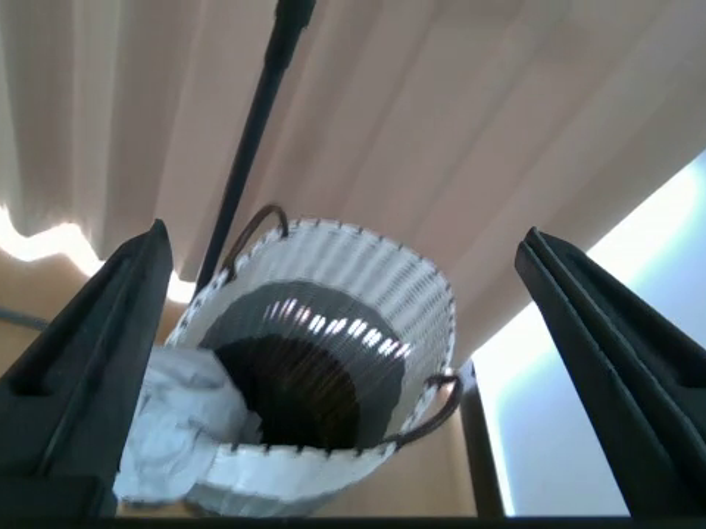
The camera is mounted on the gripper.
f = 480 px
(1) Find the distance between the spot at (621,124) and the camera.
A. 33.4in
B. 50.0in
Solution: A
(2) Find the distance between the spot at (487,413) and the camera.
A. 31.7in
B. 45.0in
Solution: B
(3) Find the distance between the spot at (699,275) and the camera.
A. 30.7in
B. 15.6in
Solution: A
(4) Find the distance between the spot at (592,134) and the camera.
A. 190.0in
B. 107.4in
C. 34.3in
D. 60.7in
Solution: C
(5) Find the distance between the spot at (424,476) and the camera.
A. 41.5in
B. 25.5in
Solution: A
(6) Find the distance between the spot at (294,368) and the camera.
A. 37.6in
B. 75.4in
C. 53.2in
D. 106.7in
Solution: A
